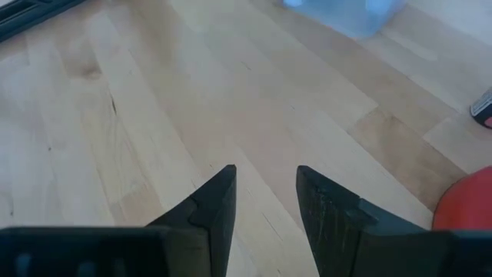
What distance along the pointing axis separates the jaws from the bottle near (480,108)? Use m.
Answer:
0.118
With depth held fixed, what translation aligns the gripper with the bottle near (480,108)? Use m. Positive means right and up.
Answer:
(0.199, 0.003)
